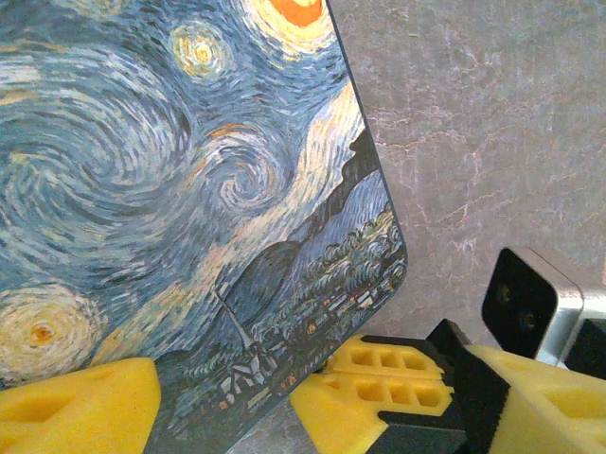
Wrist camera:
What's the length of the vector from the point at x=119, y=172 to the point at x=472, y=177?
A. 17 cm B. 29 cm C. 10 cm
B
Let me check the distance from the point at x=219, y=368 to the point at x=197, y=244.
A. 6 cm B. 2 cm C. 4 cm
C
How far away does the point at x=498, y=252 sit from the point where this was shot?
A. 34 cm B. 63 cm
A
Looking at this photo, what's the depth of the point at x=370, y=31?
A. 11 cm B. 23 cm
B
Farther one, the point at x=338, y=201 or the point at x=472, y=177?
A. the point at x=472, y=177 B. the point at x=338, y=201
A
is the point at x=197, y=244 closer than 7 cm to the camera
A. No B. Yes
A
